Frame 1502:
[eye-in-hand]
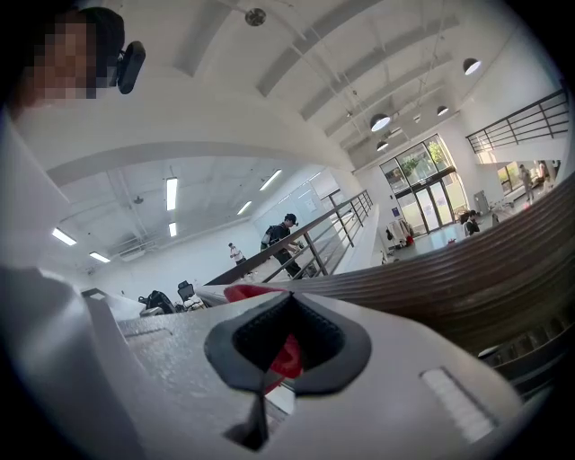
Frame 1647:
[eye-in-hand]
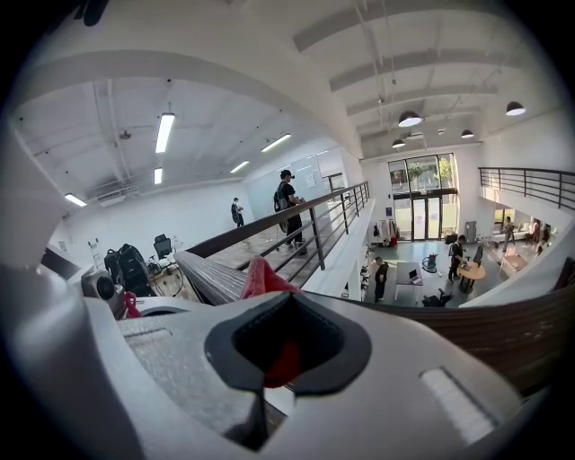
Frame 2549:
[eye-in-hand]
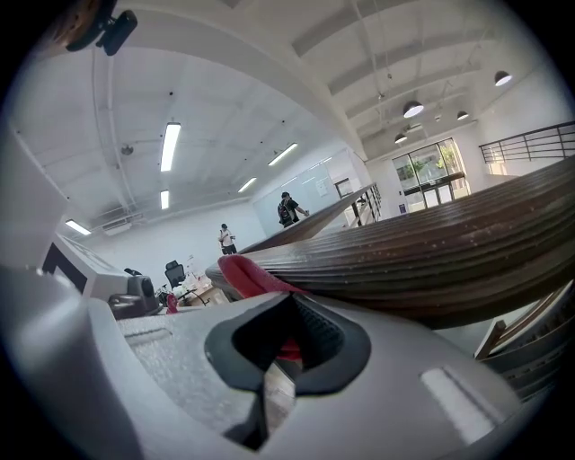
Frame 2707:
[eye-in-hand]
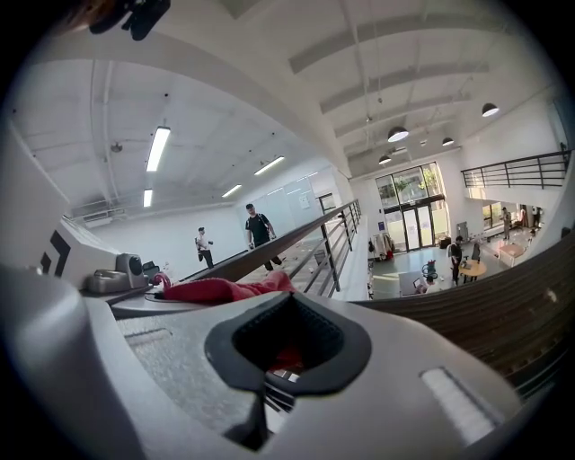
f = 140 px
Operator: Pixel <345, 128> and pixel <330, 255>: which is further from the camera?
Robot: Pixel <345, 128>
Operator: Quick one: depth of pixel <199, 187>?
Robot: About 4.92 m
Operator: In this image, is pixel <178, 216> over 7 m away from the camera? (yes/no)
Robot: No
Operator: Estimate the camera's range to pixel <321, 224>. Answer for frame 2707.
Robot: About 1.28 m
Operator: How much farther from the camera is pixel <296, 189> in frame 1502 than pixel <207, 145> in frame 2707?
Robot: 2.18 m
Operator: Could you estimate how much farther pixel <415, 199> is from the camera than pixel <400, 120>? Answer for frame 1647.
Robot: About 3.27 m
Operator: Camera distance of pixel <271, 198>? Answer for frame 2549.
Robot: About 5.61 m
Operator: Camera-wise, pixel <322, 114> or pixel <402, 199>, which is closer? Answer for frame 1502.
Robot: Pixel <322, 114>
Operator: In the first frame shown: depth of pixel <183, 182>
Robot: About 3.11 m
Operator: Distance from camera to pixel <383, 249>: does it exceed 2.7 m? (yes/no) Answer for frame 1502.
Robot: Yes
